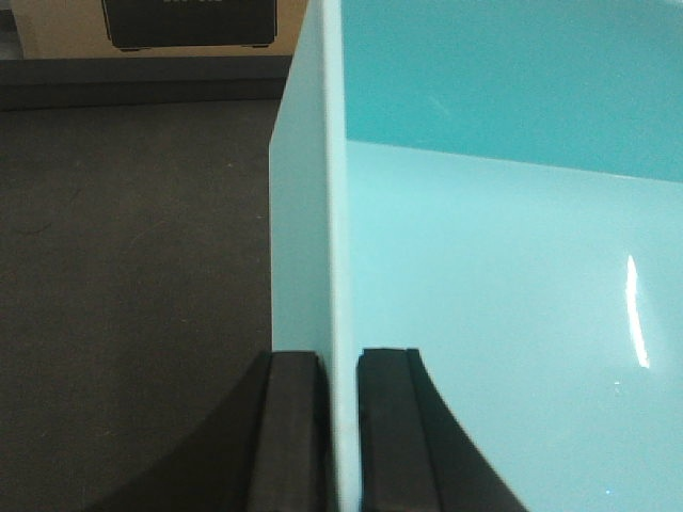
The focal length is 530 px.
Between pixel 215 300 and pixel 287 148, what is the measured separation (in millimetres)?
450

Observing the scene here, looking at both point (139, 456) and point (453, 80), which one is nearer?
point (453, 80)

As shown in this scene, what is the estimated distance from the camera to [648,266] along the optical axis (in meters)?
0.25

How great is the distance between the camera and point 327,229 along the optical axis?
0.11 m

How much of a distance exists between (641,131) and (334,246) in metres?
0.21

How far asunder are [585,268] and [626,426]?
6.9 centimetres

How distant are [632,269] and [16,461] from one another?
0.48 meters

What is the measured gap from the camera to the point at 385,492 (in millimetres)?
68

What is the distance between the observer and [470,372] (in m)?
0.21

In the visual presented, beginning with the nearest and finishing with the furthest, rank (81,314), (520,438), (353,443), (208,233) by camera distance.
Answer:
(353,443), (520,438), (81,314), (208,233)

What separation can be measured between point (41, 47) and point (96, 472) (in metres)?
0.53

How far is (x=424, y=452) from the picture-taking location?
0.07 meters

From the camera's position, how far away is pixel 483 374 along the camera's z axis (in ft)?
0.69

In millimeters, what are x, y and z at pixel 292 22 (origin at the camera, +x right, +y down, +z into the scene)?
(-52, -319, 808)

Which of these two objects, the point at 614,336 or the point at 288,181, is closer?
the point at 288,181

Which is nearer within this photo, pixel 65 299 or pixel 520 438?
pixel 520 438

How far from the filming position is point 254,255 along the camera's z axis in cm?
66.1

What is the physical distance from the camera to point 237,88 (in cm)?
84.1

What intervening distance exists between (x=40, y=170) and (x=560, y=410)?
0.74 m

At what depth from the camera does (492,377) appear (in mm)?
211

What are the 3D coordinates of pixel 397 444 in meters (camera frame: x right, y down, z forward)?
(0.010, 0.031, 0.076)

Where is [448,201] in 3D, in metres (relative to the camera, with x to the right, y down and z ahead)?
(0.055, -0.014, 0.238)

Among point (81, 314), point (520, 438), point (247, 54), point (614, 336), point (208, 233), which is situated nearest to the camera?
point (520, 438)
